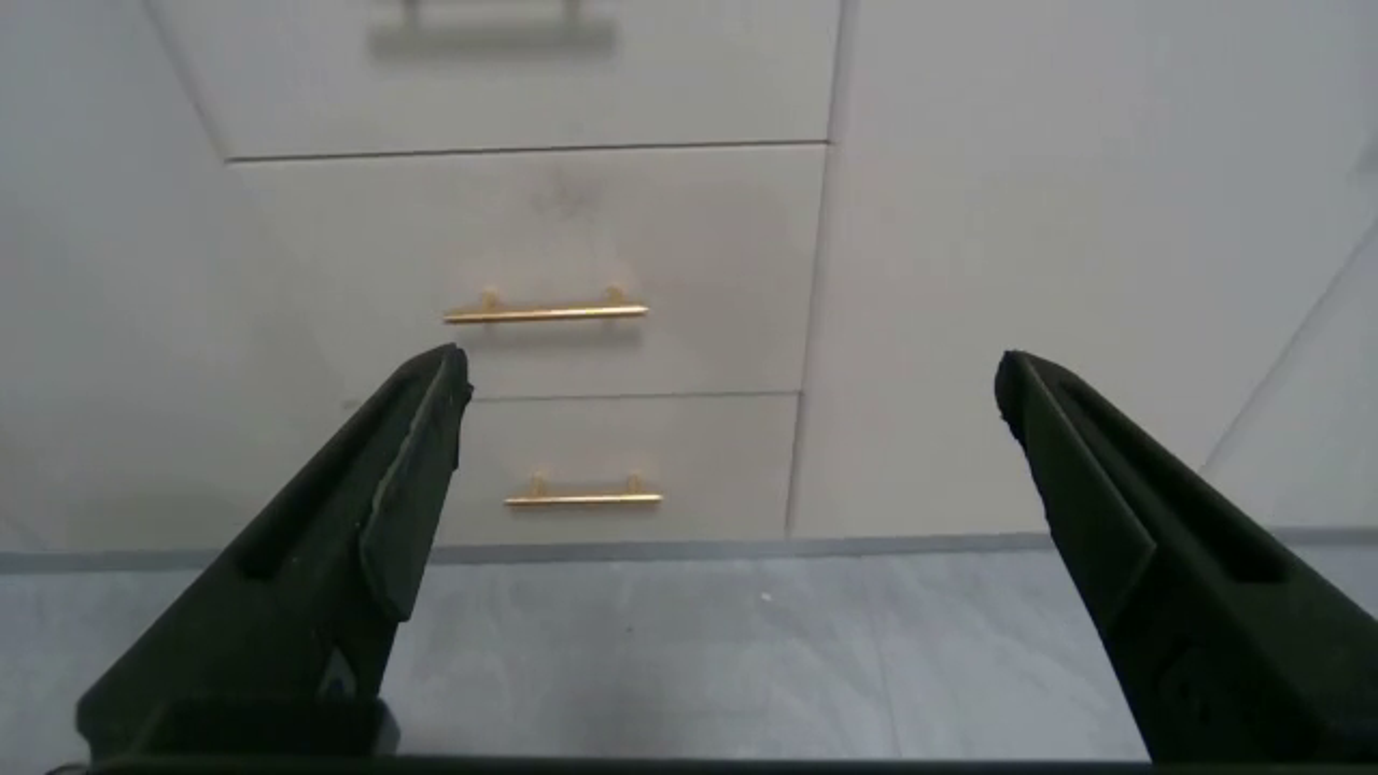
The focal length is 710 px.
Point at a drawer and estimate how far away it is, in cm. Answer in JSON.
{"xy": [328, 76], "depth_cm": 43.5}
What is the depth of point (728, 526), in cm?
79.2
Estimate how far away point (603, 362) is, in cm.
60.1
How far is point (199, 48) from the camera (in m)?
0.422
